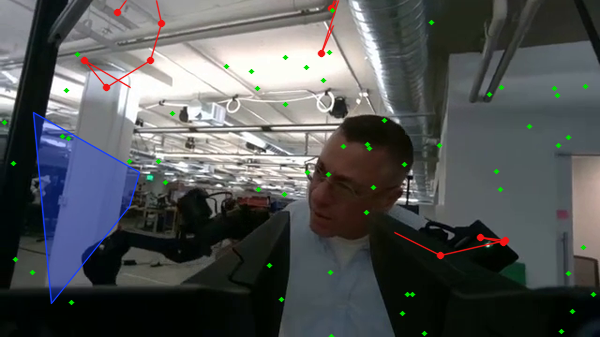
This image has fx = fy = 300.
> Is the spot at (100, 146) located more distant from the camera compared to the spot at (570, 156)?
Yes.
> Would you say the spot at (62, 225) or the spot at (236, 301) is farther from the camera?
The spot at (62, 225) is the more distant one.
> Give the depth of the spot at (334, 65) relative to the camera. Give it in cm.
Around 394 cm.
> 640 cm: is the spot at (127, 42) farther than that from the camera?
No.
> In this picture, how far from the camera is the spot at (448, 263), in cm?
7 cm, roughly.
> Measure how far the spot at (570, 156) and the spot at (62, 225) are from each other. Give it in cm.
Roughly 558 cm.
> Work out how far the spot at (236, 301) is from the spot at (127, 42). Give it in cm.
359 cm
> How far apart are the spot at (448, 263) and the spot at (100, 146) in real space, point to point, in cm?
Straight line: 432 cm.
